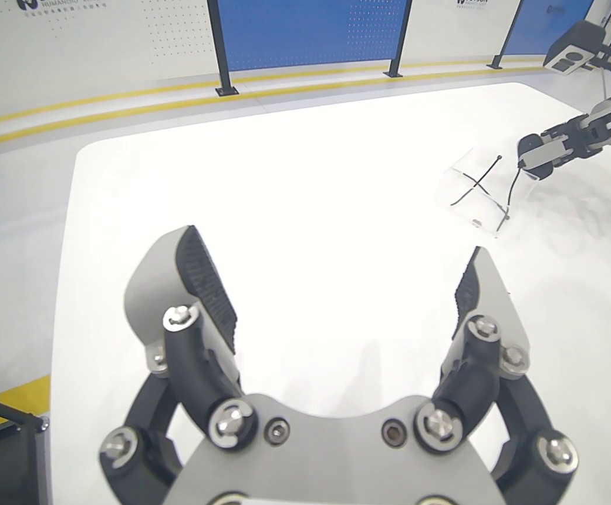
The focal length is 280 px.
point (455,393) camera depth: 0.068 m
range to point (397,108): 0.506 m
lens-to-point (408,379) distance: 0.207 m
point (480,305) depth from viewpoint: 0.089 m
